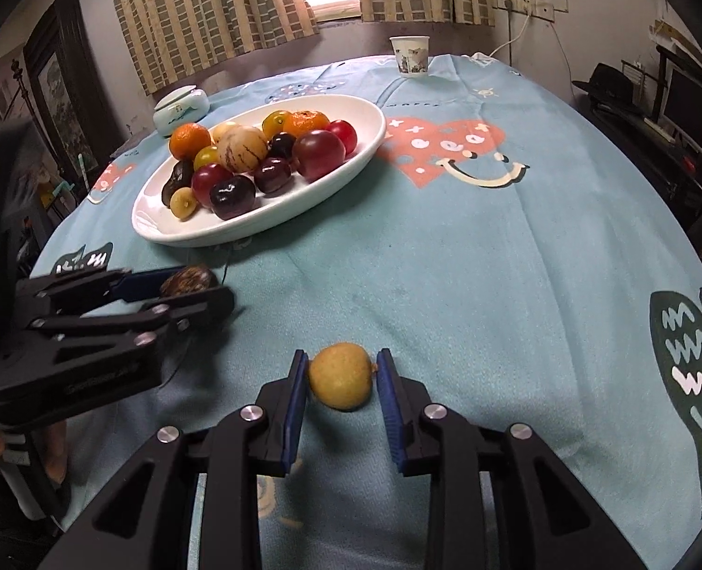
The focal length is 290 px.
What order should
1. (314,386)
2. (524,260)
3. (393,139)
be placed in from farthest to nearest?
(393,139) → (524,260) → (314,386)

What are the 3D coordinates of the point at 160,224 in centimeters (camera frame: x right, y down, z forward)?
(-17.6, -5.6, 22.1)

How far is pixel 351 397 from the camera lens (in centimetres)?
10.8

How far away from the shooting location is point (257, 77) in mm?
975

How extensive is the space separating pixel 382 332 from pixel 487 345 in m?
0.051

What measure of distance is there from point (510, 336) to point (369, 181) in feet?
0.506

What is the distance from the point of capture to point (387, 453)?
102 millimetres

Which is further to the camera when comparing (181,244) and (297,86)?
(297,86)

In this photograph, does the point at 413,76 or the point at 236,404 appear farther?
the point at 413,76

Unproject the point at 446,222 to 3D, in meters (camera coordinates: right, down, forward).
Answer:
(0.061, -0.040, 0.174)

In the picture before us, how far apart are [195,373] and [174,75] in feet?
4.570

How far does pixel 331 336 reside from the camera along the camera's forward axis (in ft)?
0.458

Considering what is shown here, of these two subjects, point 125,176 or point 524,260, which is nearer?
point 524,260

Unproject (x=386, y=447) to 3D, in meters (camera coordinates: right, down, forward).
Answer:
(0.015, 0.066, 0.103)

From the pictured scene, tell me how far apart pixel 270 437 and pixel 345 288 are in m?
0.098

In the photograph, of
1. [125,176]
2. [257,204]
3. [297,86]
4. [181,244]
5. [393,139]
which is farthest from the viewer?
[297,86]

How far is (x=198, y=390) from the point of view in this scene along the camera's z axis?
13.0 centimetres

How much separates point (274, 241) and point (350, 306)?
3.00 inches

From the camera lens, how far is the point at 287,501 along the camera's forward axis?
0.093 metres

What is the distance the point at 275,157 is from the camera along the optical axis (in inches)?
8.52

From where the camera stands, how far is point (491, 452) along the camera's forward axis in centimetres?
6.3

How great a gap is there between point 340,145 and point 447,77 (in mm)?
362

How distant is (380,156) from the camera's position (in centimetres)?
23.6
